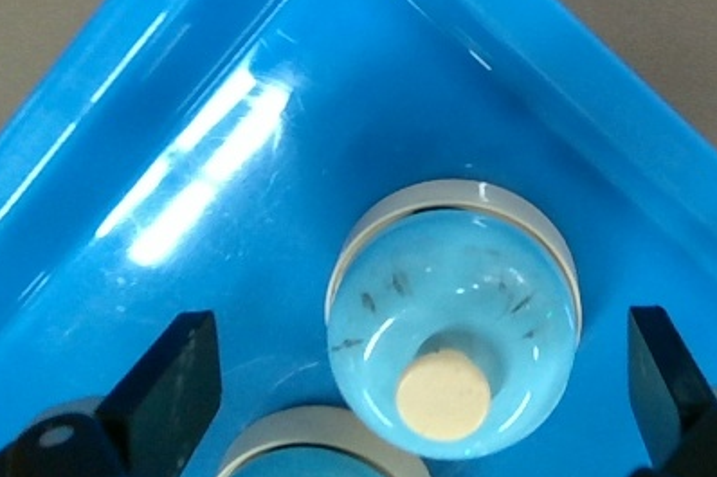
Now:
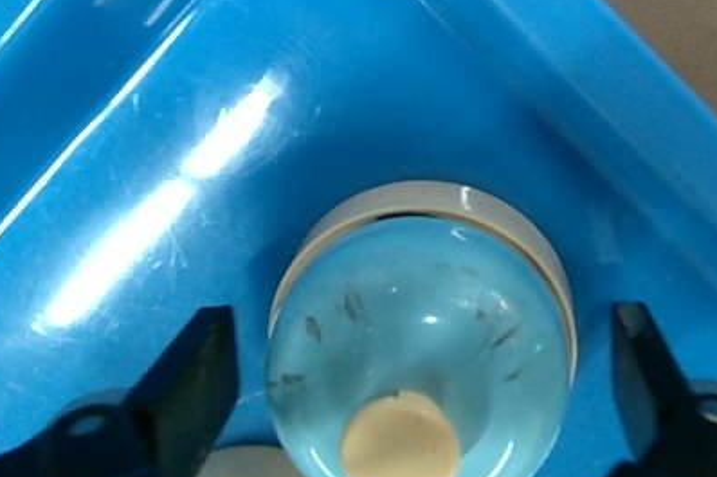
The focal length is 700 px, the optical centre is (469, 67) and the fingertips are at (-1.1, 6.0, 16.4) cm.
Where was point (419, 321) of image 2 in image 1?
[453, 293]
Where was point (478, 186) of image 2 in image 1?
[493, 181]
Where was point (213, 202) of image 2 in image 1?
[273, 202]
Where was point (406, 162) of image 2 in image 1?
[435, 164]
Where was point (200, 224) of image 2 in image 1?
[263, 221]
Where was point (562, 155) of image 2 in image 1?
[563, 153]
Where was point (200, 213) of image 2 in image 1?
[263, 212]
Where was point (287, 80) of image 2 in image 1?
[331, 99]
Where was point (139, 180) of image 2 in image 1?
[211, 186]
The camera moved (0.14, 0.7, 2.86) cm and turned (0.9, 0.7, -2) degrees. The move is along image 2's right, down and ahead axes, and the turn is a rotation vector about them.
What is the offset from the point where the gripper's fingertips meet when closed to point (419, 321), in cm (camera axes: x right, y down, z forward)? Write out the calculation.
In image 1: (453, 293)
Lens distortion: small
With the camera's turn undone = (453, 293) rotated by (-0.9, -0.7, 2) degrees = (436, 304)
Parallax in x = 436 − 419 = 17 px
Pixels from centre = 436 − 469 = -33 px
Depth = (focal length × move right − pixels from centre × move ahead) / parallax = (700 × 0.14 − (-33) × 2.86) / 17 = (98 − (-94.38)) / 17 = 192.38 / 17 = 11.3 cm
Right of the camera = (x − centre x) × depth / focal length = (419 − 469) × 11.3 / 700 = -0.8 cm
Down from the camera = (y − centre y) × depth / focal length = (321 − 67) × 11.3 / 700 = 4.1 cm
Offset = (right, down, depth) − fingertips = (-0.8, 4.1, 11.3) − (-1.1, 6.0, 16.4) = (0.3, -1.9, -5.1) cm
If I closed now, would that point be between the fingertips? no
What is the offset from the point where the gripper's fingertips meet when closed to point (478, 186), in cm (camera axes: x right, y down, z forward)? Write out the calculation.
In image 1: (493, 181)
Lens distortion: small
With the camera's turn undone = (493, 181) rotated by (-0.9, -0.7, 2) degrees = (480, 193)
Parallax in y = 193 − 186 = 7 px, too small to triangulate
Depth ≈ 14.8 cm
Right of the camera = (x − centre x) × depth / focal length = (478 − 469) × 14.8 / 700 = 0.2 cm
Down from the camera = (y − centre y) × depth / focal length = (186 − 67) × 14.8 / 700 = 2.5 cm
Offset = (right, down, depth) − fingertips = (0.2, 2.5, 14.8) − (-1.1, 6.0, 16.4) = (1.3, -3.5, -1.6) cm
If I closed now, would that point be between the fingertips? no
